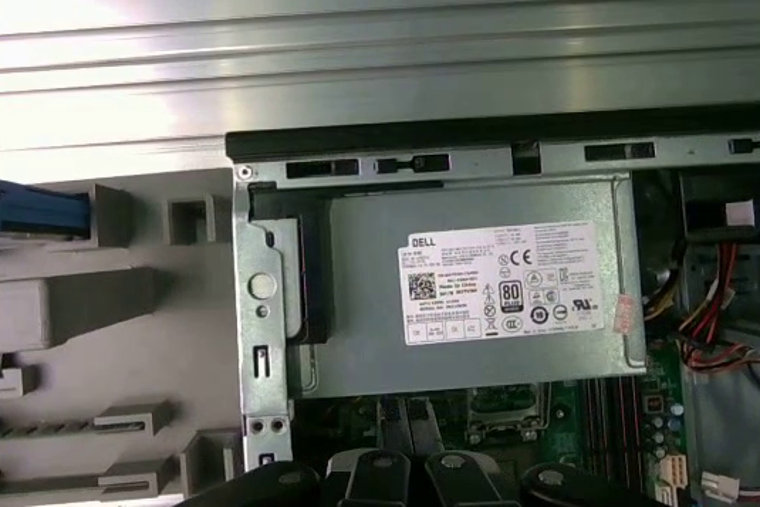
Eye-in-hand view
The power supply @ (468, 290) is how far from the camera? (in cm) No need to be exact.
22 cm from the camera.
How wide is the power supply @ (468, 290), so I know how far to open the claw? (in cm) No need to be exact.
I'd estimate 8 cm.
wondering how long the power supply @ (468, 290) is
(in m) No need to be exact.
Maybe 0.12 m.
